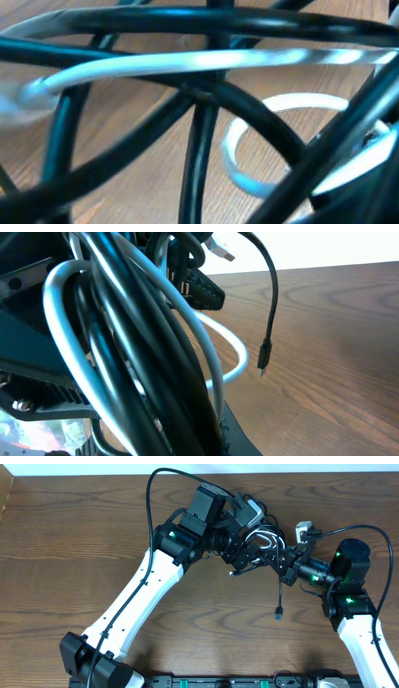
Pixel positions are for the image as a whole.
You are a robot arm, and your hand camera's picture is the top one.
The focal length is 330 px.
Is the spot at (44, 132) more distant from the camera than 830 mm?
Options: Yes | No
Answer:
No
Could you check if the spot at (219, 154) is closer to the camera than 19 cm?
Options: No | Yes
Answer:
No
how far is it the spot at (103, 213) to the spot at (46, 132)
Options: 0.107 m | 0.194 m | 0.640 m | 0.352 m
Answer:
0.107 m
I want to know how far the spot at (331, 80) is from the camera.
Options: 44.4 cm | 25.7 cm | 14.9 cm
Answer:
44.4 cm
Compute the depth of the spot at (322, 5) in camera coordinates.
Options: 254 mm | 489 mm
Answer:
489 mm
